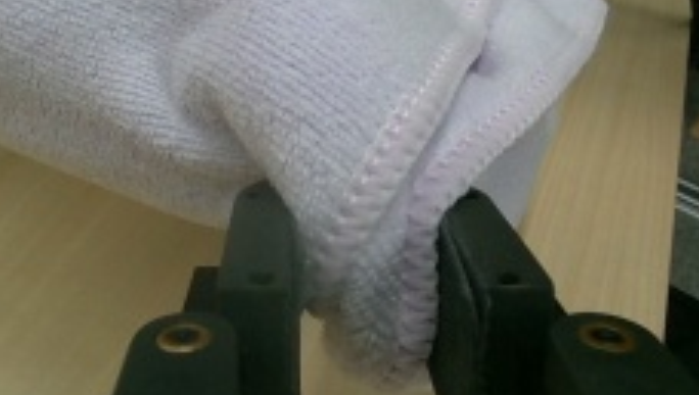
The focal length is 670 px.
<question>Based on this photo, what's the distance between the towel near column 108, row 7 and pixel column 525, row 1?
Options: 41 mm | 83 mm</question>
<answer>83 mm</answer>
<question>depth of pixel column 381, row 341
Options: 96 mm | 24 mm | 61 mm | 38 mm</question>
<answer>96 mm</answer>
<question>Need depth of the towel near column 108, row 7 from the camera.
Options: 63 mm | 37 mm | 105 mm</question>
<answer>105 mm</answer>
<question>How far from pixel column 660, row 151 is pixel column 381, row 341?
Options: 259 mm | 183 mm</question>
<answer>259 mm</answer>
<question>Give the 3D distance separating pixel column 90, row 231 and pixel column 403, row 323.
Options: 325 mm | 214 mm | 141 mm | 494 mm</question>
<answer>141 mm</answer>
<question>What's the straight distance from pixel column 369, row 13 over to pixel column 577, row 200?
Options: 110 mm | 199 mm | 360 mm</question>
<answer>199 mm</answer>
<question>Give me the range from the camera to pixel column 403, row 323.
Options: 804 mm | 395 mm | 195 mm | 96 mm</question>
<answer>96 mm</answer>
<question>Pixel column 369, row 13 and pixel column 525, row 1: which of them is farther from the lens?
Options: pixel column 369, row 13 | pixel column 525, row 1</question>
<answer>pixel column 525, row 1</answer>
